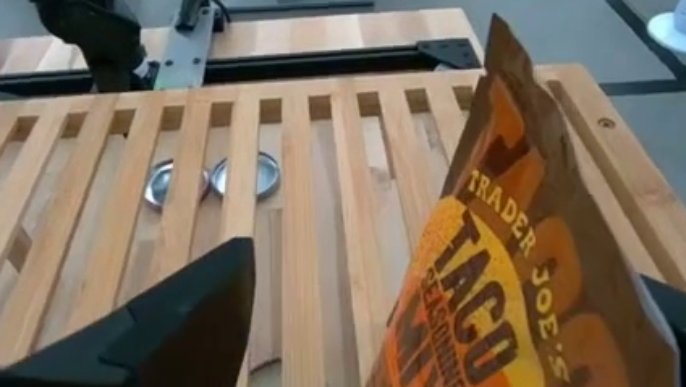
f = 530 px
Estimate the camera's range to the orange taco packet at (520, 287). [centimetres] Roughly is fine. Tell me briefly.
Along the camera's viewing axis, the orange taco packet at (520, 287) is 8 centimetres out.
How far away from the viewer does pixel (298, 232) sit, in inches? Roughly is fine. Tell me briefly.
Pixel (298, 232) appears at a camera distance of 9 inches.
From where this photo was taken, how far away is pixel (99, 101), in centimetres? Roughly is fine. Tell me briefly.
Pixel (99, 101) lies at roughly 29 centimetres from the camera.
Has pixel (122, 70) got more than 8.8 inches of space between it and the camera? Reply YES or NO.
YES
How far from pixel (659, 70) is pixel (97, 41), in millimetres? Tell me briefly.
The distance separating pixel (97, 41) and pixel (659, 70) is roughly 1911 millimetres.
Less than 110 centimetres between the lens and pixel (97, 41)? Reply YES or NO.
YES
